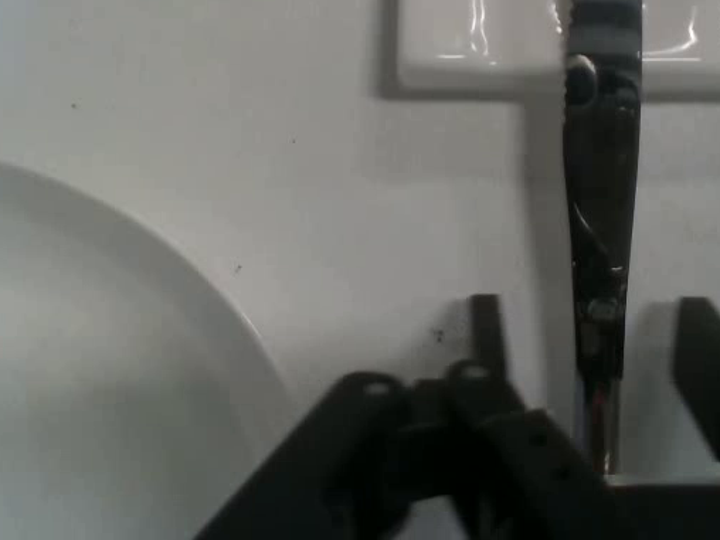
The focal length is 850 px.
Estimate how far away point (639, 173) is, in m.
0.215
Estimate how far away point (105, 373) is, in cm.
20.1
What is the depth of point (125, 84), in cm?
20.9
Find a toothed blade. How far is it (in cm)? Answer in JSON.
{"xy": [604, 143], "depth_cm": 20.2}
